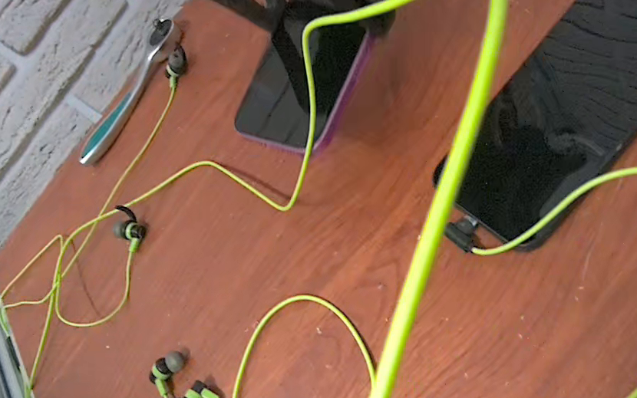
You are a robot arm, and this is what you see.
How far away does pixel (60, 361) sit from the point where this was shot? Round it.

15 inches.

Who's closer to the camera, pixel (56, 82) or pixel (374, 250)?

Pixel (374, 250).

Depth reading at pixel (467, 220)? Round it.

10 inches.

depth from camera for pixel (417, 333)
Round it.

10 inches.

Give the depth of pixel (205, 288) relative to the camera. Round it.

13 inches.

